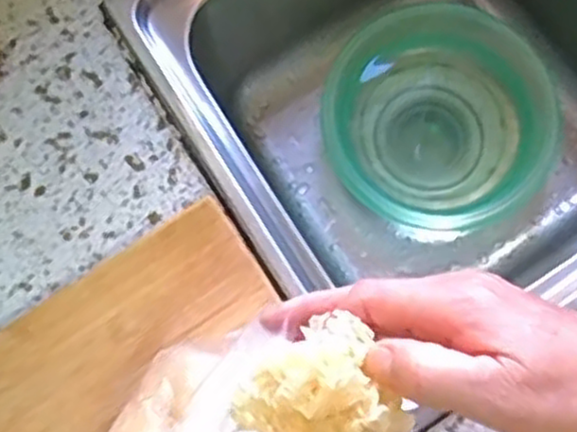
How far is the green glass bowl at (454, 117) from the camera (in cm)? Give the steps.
Edges: (320, 117), (560, 117)
Actual span: about 24.0 cm
Span in the image = 560 - 320 = 240 px
Focal length: about 750 px
Depth = focal length * actual span / span in the image = 750 * 24.0 / 240 = 75.0 cm
